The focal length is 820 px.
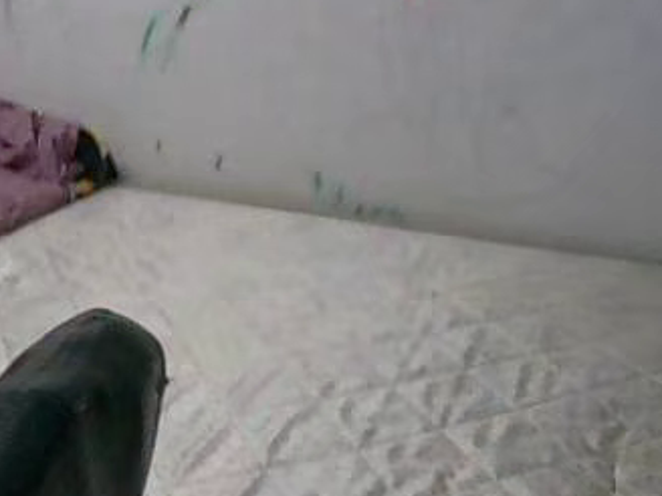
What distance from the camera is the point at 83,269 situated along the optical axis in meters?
1.169

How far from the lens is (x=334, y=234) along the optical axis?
130.0 centimetres

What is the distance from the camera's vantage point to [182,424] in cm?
81.3

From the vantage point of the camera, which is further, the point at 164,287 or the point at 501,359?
the point at 164,287

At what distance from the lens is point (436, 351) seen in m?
0.957

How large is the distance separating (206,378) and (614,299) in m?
0.555

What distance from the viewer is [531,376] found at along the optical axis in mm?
904

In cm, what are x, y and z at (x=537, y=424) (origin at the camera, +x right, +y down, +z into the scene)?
(21.2, 18.1, 81.7)

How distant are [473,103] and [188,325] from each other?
55.2 cm

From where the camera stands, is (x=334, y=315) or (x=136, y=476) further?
(x=334, y=315)

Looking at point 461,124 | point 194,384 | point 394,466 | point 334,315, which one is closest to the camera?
point 394,466

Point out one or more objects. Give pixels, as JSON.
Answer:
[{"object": "white wall", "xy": [489, 31]}]

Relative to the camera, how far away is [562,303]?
3.538 ft

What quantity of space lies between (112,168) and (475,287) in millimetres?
730

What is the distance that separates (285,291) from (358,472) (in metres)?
0.400

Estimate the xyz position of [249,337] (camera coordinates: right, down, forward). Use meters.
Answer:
(-0.097, 0.109, 0.985)

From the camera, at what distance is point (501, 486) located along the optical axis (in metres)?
0.728

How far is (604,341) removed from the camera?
0.978 metres
